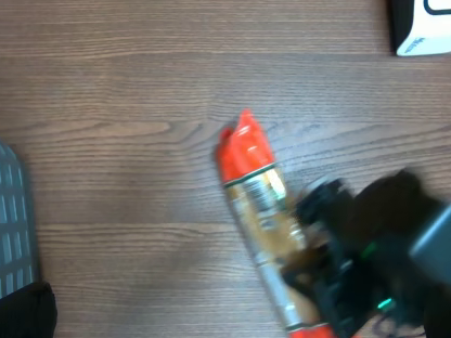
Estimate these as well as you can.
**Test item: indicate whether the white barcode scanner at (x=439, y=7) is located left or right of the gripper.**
Right.

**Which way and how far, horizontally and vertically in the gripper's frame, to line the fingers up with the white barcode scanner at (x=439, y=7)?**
23.0 centimetres to the right, 7.1 centimetres up.

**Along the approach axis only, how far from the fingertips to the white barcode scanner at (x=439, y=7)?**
Approximately 36.9 centimetres.

